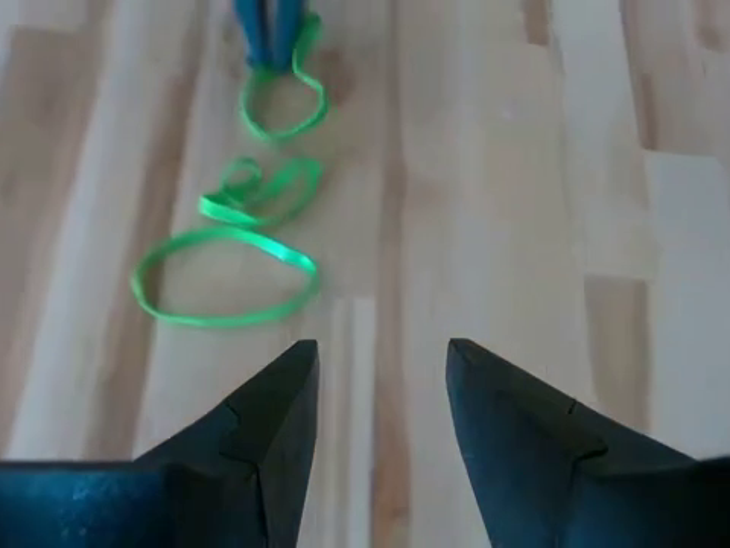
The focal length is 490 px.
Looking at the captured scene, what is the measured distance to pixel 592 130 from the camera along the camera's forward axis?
9.90 inches

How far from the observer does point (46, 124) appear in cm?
20.7

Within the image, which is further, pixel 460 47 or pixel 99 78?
pixel 460 47

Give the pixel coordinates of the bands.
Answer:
[227,282]

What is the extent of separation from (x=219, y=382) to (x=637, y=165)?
0.222 metres

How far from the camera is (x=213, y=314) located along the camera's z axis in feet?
0.637

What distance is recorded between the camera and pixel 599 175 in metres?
0.244

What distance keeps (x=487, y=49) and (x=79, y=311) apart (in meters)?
0.229

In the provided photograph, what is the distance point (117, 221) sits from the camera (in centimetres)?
19.9

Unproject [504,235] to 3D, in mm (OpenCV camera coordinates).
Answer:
(62, -17, 226)

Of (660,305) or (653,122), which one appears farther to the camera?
(653,122)

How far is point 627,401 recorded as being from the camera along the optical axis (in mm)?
211

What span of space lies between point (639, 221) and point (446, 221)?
0.096 meters

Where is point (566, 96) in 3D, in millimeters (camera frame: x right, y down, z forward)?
(102, -90, 255)

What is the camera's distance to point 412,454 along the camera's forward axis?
190 mm

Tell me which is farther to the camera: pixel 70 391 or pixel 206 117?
pixel 206 117

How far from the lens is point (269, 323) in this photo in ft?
0.645

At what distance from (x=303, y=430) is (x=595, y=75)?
25.8 cm
